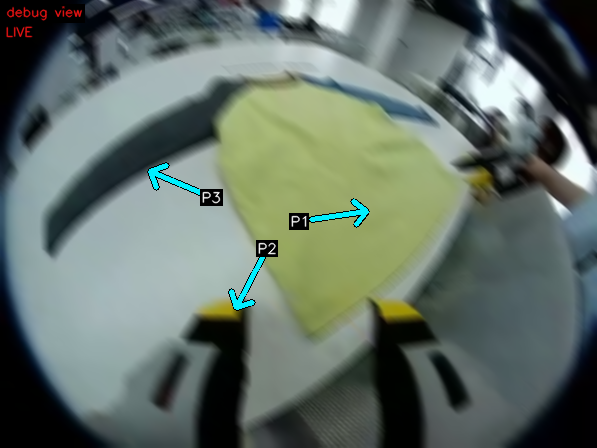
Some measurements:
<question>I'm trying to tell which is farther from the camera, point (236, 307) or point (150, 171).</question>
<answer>Point (150, 171).</answer>
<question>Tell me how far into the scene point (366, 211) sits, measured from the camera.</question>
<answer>199mm.</answer>
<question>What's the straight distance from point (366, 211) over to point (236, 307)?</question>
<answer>156mm.</answer>
